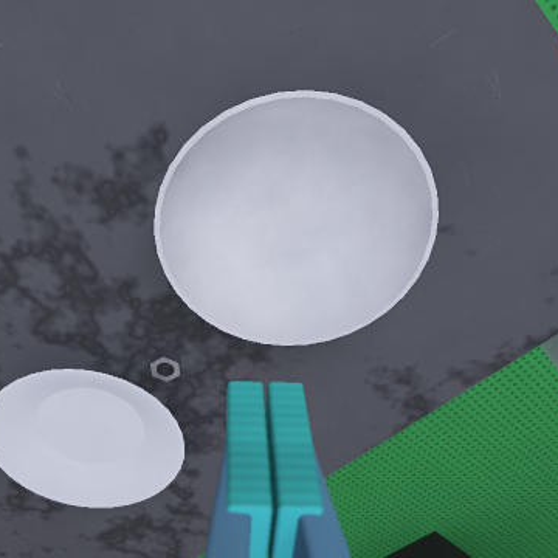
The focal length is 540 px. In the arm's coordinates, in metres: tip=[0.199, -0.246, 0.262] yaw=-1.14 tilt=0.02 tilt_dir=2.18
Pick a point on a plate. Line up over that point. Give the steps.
Plate: pixel (84, 437)
Where the gripper would land: (249, 143)
Gap right in the picture ≈ -0.116 m
Gap up in the picture ≈ -0.235 m
Picture right, in the arm's axes = (cos(yaw), sin(yaw)) = (cos(-1.14), sin(-1.14)) = (0.418, -0.909)
Picture up, in the arm's axes = (-sin(yaw), cos(yaw)) = (0.909, 0.418)
Move = gap right · picture right + gap up · picture up = -0.116 · (0.418, -0.909) + (-0.235) · (0.909, 0.418) = (-0.262, 0.007) m
Goal = tip + move = (0.199, -0.246) + (-0.262, 0.007) = (-0.063, -0.239) m
Distance to move = √((-0.262)² + 0.007²) = 0.262 m
Lined up already (within 0.02 m)? 0.262 ≥ 0.02, so no
